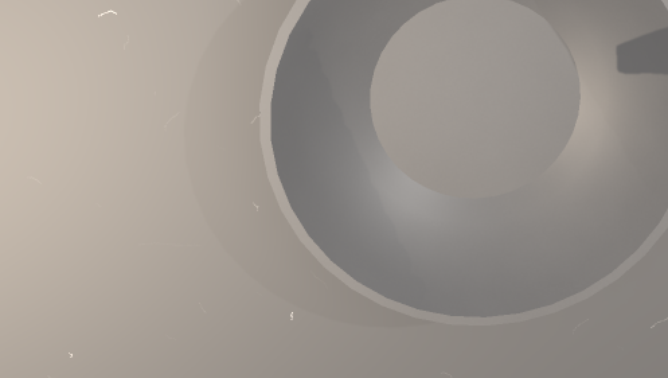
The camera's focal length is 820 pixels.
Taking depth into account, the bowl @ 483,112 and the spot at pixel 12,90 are 14.8cm apart.
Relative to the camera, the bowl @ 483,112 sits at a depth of 25.3cm.
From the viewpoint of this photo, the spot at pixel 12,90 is 27.0cm away.
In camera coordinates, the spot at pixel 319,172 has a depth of 24.8cm.
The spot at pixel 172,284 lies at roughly 29.1cm from the camera.
